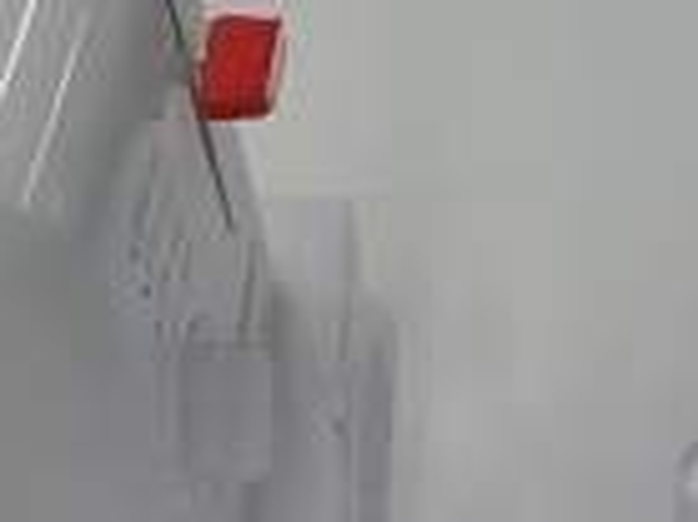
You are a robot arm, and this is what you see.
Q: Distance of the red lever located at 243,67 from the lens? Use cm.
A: About 41.7 centimeters.
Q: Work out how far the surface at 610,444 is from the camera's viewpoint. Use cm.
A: About 54.4 centimeters from the camera.
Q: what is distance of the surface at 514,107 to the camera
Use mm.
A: Around 661 millimeters.
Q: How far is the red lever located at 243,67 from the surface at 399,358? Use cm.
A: Roughly 18.8 centimeters in a straight line.
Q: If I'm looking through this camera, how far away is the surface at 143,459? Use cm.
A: Depth: 38.6 centimeters.
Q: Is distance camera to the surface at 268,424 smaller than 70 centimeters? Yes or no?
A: yes
